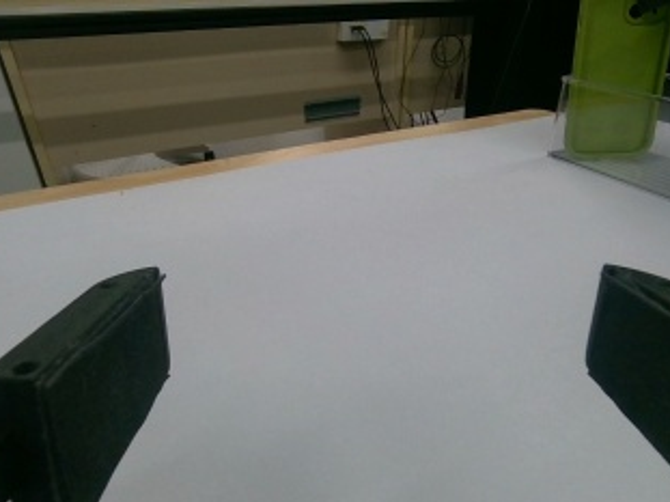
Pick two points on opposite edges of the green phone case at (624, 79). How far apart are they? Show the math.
Real span ≈ 7.6 cm
Endpoints: (573, 72), (661, 84)
Span in the image = √((661 − 573)² + (84 − 72)²) = 89 px
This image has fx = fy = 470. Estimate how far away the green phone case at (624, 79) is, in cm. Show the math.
Depth = focal length × real span / span in the image = 470 × 7.6 / 89 = 40.1 cm
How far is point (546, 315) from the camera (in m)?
0.243
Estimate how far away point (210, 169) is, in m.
0.491
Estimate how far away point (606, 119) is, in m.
0.398
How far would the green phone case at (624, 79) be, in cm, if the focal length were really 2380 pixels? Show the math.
Depth = focal length × real span / span in the image = 2380 × 7.6 / 89 = 203.2 cm
